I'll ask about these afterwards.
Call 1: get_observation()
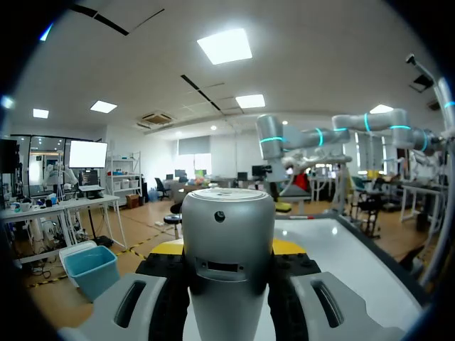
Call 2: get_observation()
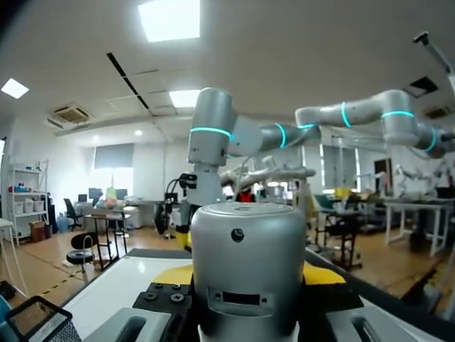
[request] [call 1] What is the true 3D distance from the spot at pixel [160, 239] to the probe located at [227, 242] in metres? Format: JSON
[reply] {"answer_m": 2.415}
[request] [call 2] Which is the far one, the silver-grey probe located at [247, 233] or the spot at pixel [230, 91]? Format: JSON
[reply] {"answer": "spot at pixel [230, 91]"}
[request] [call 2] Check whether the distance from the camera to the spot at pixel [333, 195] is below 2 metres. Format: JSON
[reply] {"answer": false}
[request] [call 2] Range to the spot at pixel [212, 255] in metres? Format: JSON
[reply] {"answer_m": 0.069}
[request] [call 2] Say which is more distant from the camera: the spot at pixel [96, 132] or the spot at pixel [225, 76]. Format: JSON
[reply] {"answer": "spot at pixel [96, 132]"}
